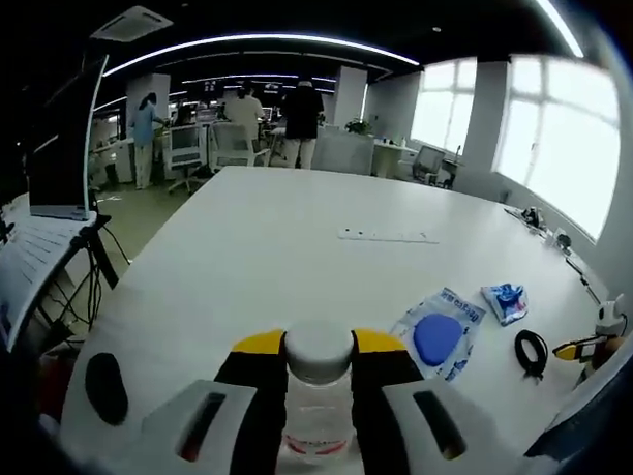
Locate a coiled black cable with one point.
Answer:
(531, 351)

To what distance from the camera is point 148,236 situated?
1.627 metres

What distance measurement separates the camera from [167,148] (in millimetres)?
2218

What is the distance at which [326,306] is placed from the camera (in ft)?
1.074

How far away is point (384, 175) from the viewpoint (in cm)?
352.5

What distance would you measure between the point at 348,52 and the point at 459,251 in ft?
17.451

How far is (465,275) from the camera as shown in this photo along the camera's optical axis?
428mm

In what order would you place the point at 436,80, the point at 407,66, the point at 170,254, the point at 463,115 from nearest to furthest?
1. the point at 170,254
2. the point at 463,115
3. the point at 436,80
4. the point at 407,66

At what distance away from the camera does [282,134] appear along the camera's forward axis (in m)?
2.907

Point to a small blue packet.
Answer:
(506, 298)

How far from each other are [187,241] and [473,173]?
1908 millimetres

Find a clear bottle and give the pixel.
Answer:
(319, 393)

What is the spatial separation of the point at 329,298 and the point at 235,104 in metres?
2.897

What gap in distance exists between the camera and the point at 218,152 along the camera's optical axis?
78.87 inches

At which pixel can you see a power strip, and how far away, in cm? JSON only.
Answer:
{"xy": [385, 236], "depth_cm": 54.1}

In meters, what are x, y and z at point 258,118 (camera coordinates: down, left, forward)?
(-1.579, 0.783, 2.528)

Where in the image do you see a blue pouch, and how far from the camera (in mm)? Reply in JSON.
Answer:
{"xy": [441, 333], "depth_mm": 272}

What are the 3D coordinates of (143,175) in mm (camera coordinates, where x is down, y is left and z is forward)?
(-943, 2665, 2470)

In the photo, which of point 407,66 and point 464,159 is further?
point 407,66

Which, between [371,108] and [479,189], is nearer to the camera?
[479,189]

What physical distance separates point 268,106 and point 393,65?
3614mm

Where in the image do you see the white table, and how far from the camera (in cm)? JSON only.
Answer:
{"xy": [250, 259], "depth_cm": 40.5}

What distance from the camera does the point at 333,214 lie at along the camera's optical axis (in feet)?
2.013
